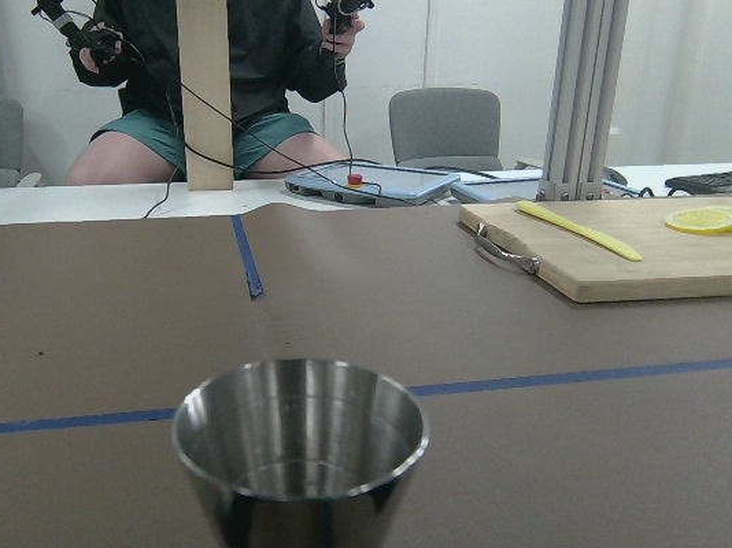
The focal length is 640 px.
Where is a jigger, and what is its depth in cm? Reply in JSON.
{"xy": [300, 451], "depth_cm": 14.1}
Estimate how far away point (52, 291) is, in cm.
50.4
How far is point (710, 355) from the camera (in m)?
0.395
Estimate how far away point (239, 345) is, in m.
0.411
